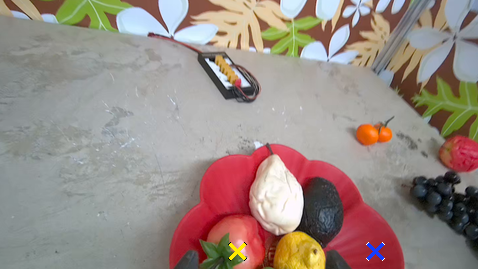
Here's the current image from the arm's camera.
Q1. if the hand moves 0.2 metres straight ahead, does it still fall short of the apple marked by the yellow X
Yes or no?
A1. No.

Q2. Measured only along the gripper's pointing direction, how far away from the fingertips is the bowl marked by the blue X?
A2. 0.123 metres.

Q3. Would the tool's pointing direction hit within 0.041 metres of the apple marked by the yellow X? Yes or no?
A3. No.

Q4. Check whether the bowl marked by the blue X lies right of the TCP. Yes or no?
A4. Yes.

